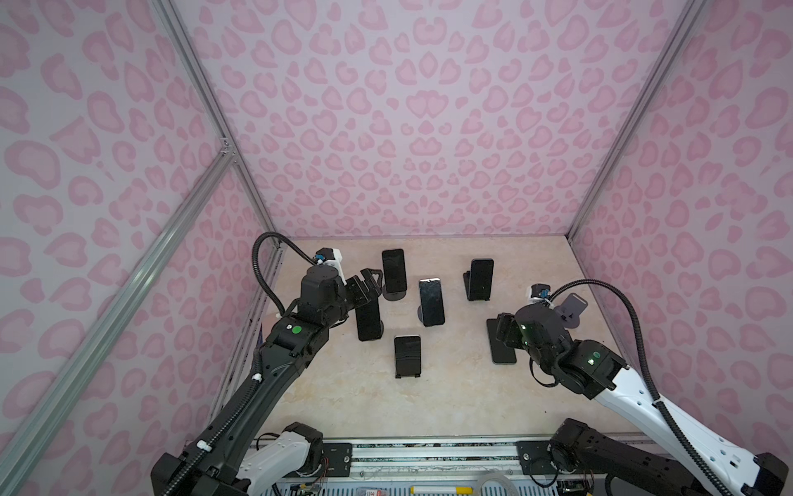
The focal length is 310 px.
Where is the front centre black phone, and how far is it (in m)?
(406, 363), 0.839 m
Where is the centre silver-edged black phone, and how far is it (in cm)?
(432, 306), 95.8 cm
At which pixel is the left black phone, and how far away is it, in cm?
(368, 318), 90.9 cm
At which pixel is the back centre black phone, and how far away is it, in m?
(393, 258), 0.970 m
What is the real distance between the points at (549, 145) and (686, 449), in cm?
84.6
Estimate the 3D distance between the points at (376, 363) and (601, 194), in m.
0.94
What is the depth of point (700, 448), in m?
0.41
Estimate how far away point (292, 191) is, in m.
1.09
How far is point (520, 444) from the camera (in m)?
0.77
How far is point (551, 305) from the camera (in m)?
0.63
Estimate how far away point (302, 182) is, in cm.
106.4
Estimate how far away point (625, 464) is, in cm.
55.1
